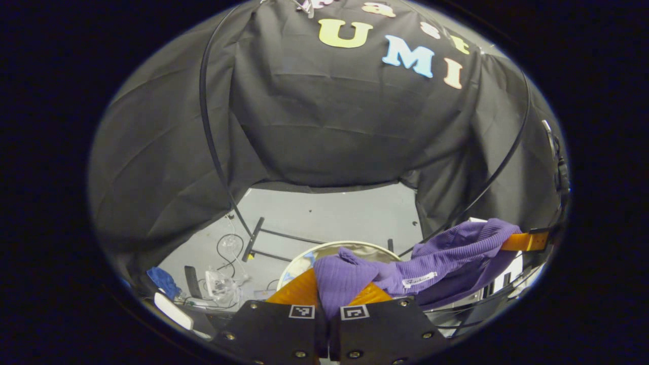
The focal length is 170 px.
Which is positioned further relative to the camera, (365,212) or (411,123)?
(365,212)

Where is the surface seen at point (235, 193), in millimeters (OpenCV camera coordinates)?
(-710, 80, 1129)

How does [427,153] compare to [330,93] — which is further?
[427,153]

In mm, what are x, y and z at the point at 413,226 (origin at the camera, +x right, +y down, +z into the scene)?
(686, 366, 1088)

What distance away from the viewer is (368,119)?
87.8 centimetres

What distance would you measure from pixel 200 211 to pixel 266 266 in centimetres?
64.6

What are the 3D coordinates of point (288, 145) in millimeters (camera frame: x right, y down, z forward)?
(-251, -302, 1045)

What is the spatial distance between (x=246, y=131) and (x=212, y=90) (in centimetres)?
42.6

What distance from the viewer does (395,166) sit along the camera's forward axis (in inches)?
44.90

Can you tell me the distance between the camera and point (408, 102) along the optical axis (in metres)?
0.755

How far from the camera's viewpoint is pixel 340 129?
93.8 cm

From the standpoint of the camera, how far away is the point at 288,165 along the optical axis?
1175 mm

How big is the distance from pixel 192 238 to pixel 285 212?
80.2 centimetres

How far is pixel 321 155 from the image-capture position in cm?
109.3

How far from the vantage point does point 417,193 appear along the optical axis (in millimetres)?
1316

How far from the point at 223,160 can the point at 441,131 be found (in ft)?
4.897

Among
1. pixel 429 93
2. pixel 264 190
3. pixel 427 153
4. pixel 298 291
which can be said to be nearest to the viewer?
pixel 298 291

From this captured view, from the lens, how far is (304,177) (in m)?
1.252

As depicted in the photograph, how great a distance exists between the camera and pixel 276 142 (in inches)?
40.33

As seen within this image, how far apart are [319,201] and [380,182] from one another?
547 mm

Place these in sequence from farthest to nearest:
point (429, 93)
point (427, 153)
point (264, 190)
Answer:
1. point (264, 190)
2. point (427, 153)
3. point (429, 93)

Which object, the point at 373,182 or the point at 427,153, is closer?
the point at 427,153

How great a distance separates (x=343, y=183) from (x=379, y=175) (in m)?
0.304
